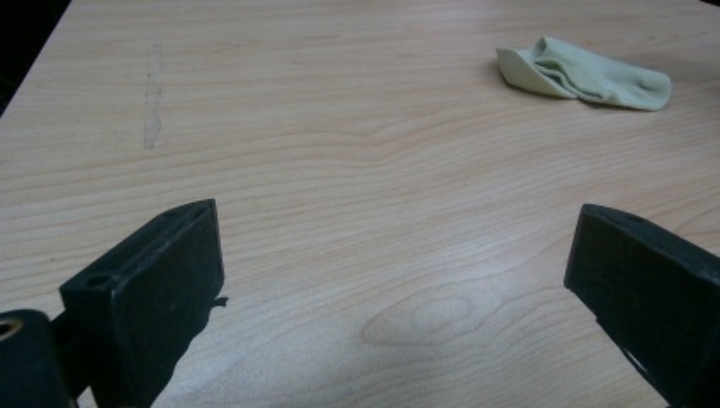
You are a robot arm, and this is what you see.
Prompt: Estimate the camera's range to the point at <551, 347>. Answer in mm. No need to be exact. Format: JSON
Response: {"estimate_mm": 131}

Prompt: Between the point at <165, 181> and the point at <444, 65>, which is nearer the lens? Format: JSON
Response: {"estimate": "point at <165, 181>"}

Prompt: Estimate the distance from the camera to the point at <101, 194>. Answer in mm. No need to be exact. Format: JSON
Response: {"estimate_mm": 173}

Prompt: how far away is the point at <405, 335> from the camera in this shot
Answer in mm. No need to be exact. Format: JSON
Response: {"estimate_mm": 131}

